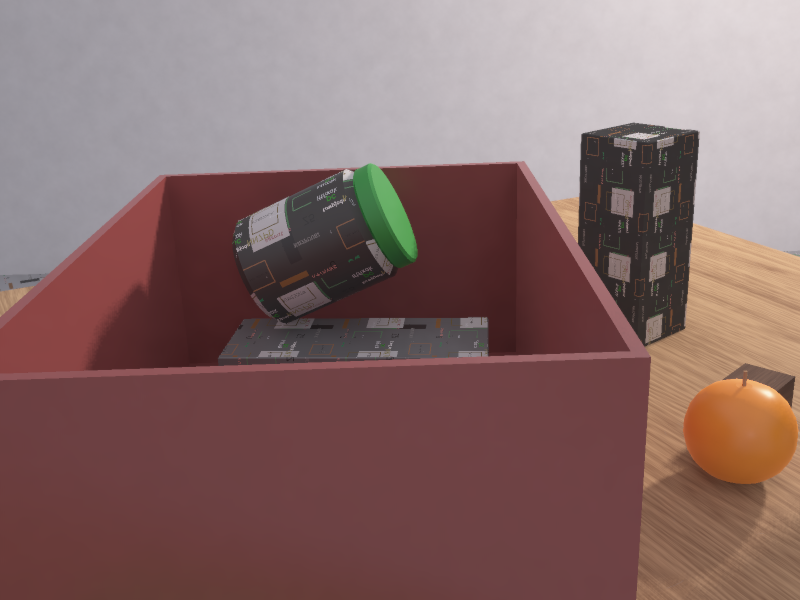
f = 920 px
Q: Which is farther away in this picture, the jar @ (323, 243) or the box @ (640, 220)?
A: the box
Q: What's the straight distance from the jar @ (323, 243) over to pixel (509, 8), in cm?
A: about 258.6 cm
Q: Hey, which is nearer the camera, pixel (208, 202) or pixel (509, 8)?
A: pixel (208, 202)
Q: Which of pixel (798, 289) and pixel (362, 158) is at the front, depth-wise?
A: pixel (798, 289)
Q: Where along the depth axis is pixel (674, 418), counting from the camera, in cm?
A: about 68.7 cm
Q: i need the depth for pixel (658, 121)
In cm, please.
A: about 314.3 cm
